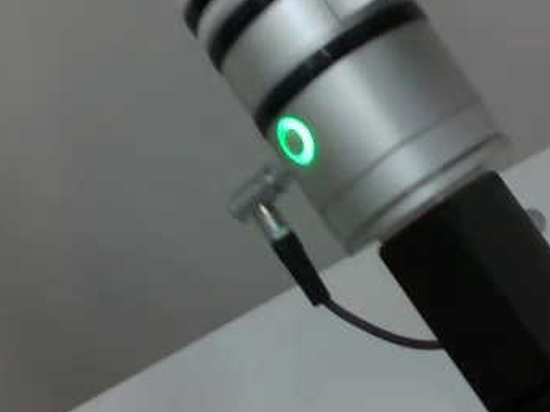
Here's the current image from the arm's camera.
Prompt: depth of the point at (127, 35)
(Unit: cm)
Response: 116 cm.

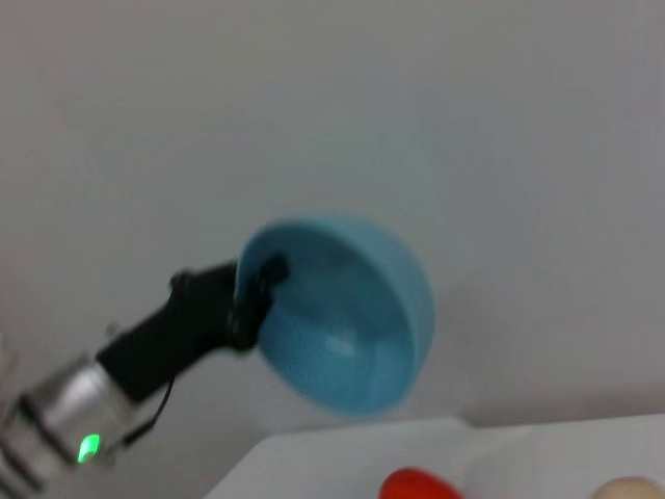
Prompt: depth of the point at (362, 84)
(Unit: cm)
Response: 52 cm.

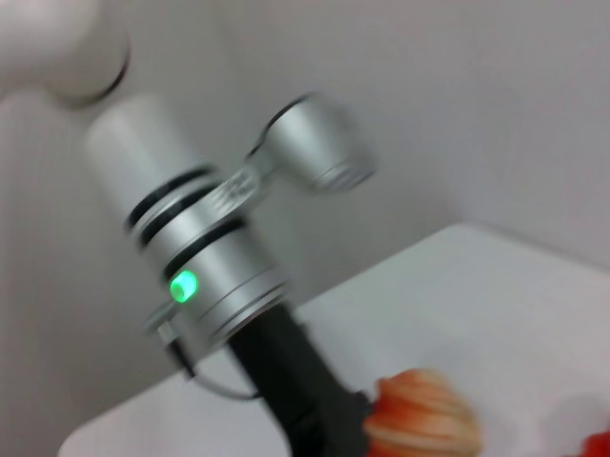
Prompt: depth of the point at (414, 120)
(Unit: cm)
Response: 73 cm.

